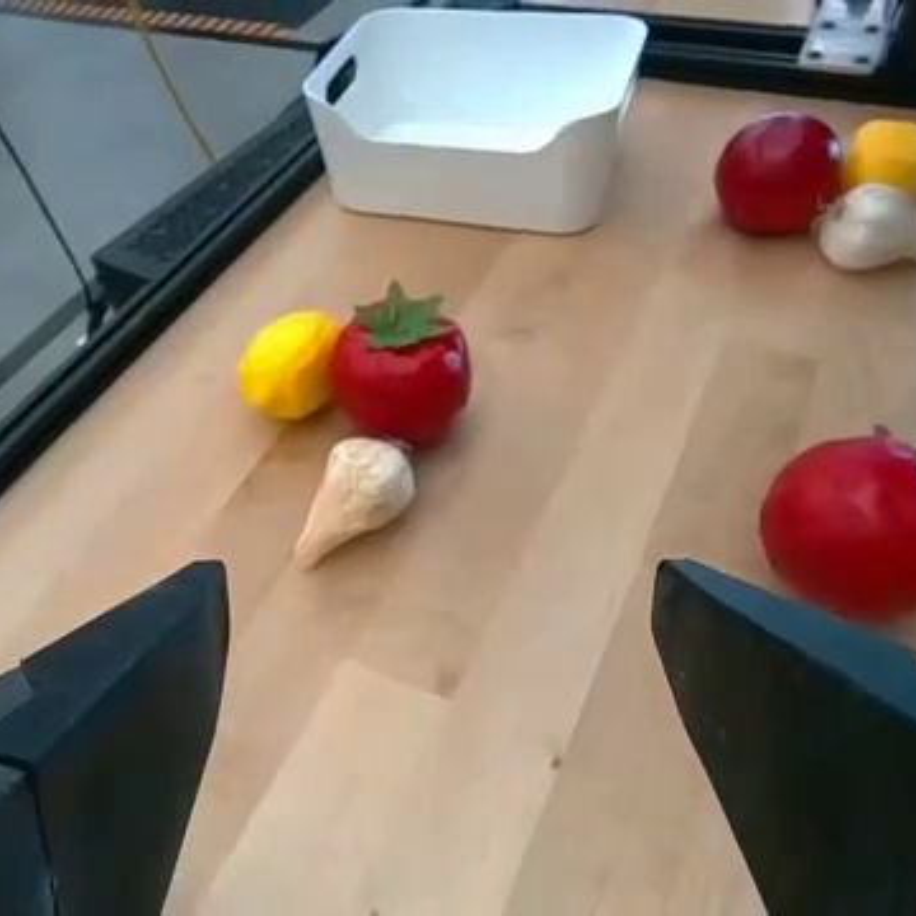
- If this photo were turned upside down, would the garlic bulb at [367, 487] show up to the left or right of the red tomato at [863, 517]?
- Right.
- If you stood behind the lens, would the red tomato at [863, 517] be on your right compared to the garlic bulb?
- Yes.
